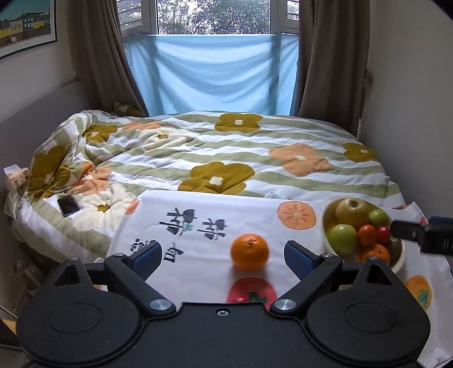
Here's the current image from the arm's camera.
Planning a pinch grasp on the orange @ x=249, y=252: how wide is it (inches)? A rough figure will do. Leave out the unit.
2

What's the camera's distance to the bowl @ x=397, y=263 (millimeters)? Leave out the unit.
275

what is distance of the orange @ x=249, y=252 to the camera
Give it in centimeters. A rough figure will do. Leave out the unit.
30

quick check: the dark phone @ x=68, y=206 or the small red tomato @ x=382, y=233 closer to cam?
small red tomato

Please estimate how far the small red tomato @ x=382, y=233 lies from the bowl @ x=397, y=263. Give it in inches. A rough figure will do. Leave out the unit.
3

